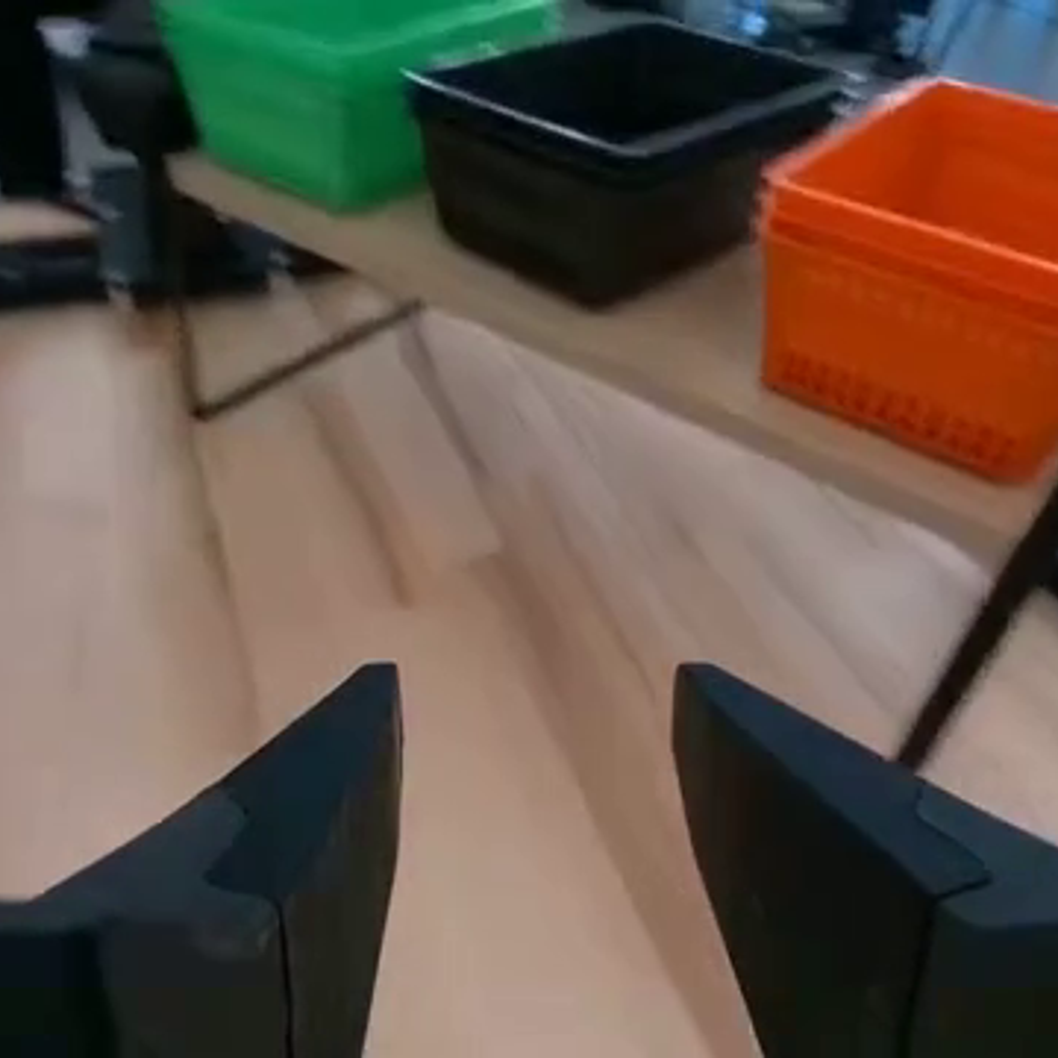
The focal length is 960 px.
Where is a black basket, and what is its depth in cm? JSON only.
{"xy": [548, 204], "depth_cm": 33.8}
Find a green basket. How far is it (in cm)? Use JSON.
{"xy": [295, 63], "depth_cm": 38.2}
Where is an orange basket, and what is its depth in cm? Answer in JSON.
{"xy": [985, 292], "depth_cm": 25.3}
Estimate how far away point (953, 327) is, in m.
0.266
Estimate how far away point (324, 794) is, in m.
0.071
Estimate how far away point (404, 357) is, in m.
0.615
